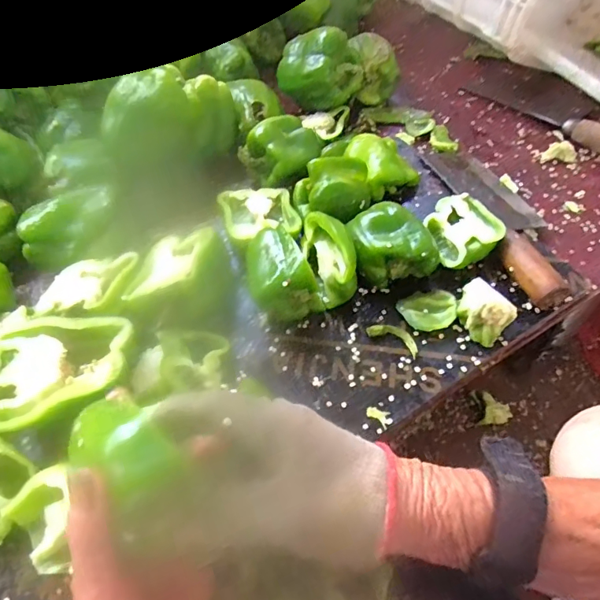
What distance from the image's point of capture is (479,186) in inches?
21.60

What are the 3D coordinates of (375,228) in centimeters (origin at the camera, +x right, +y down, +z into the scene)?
(7.2, -6.8, 44.7)

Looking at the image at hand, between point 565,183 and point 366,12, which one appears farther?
point 366,12

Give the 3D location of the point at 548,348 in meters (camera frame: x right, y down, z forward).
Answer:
(0.415, 0.081, 0.783)

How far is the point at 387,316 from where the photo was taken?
44.2 cm

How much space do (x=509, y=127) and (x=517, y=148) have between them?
0.047 m

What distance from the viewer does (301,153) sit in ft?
1.792

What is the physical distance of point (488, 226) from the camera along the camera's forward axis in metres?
0.459

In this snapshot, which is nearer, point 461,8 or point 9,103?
point 9,103

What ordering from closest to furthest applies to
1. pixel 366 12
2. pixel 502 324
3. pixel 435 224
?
pixel 502 324 → pixel 435 224 → pixel 366 12

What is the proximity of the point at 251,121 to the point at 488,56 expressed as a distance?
448 millimetres

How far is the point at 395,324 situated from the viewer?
43.6cm

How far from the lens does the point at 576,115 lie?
2.108 feet

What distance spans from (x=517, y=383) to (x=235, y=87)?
0.637 m

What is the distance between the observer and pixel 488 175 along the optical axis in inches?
22.53

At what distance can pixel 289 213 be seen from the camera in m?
0.504

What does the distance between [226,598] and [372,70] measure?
653 millimetres

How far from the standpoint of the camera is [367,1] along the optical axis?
2.791 ft

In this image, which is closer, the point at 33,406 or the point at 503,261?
the point at 33,406

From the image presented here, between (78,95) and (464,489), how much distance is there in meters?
0.681

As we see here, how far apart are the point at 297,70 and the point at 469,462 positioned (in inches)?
25.07

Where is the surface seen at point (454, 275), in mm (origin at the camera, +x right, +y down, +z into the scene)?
(155, -25, 470)

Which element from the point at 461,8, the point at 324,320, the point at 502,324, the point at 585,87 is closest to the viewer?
the point at 502,324
